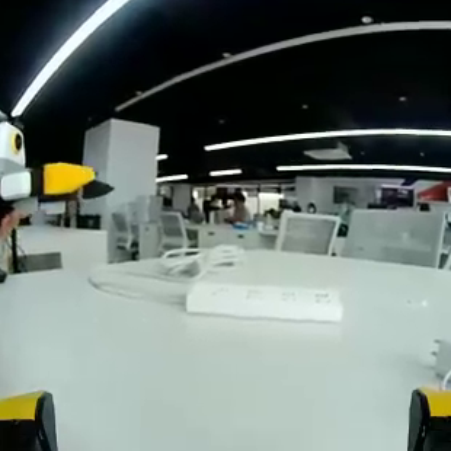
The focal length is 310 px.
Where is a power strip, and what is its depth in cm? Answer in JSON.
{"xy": [211, 300], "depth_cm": 40.3}
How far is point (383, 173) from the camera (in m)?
4.769
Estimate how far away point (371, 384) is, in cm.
22.3
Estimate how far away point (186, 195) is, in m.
5.396
